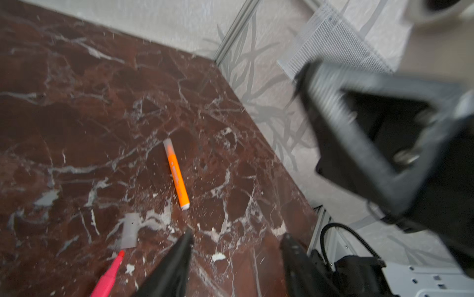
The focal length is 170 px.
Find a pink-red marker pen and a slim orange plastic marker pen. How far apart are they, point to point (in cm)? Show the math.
Pink-red marker pen: pixel (110, 274), depth: about 18.9 cm
Slim orange plastic marker pen: pixel (177, 177), depth: about 30.2 cm
Gap in the image plane: about 9.1 cm
Depth gap = 30.2 - 18.9 = 11.3 cm
Straight-line distance = sqrt(gap in the image plane^2 + depth gap^2) = sqrt(9.1^2 + 11.3^2) = 14.5 cm
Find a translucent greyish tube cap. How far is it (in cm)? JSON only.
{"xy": [168, 146], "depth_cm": 32.8}
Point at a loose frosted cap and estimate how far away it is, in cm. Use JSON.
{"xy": [130, 232], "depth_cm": 22.8}
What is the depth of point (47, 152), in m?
0.218
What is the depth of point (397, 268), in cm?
27.9
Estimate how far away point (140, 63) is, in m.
0.418
